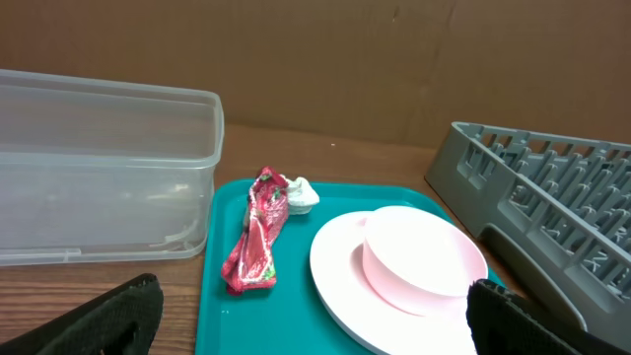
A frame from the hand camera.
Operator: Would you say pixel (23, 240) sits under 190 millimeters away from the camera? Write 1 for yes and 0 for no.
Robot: 0
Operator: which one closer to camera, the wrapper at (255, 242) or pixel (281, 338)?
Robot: Pixel (281, 338).
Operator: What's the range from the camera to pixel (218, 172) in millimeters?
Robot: 449 millimeters.
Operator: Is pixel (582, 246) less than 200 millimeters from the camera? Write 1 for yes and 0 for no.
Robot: 0
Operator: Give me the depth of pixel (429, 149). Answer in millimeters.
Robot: 679 millimeters.
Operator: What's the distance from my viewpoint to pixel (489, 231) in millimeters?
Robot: 416 millimeters.
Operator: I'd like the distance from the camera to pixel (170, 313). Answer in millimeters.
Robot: 258 millimeters.
